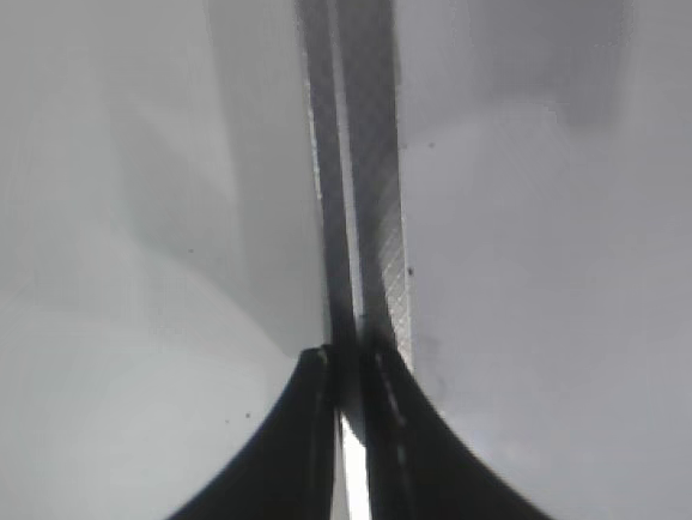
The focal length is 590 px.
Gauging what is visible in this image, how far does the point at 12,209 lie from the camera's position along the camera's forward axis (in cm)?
11.0

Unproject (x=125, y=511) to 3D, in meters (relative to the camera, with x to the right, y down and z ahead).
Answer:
(-0.049, 0.055, 0.133)

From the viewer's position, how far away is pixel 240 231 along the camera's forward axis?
117mm

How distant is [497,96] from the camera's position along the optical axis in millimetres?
110

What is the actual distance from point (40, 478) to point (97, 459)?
0.013 metres

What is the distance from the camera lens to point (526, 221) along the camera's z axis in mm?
120

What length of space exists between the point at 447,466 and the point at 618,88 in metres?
0.075

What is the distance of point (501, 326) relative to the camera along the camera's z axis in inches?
5.03

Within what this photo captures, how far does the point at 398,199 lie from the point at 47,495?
0.325 ft

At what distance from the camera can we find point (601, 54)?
0.106m

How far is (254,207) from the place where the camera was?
11.6cm

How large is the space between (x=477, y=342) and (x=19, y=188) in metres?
0.096

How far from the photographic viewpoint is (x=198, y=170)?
0.110 metres

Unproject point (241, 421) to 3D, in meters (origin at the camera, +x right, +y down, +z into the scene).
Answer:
(-0.022, 0.034, 0.127)

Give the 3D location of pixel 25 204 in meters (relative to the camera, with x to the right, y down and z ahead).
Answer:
(-0.060, -0.010, 0.110)

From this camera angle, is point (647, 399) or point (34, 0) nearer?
point (34, 0)

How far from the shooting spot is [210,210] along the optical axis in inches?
4.45

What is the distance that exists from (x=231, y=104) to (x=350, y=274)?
0.041 meters

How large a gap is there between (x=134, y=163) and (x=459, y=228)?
0.210 ft
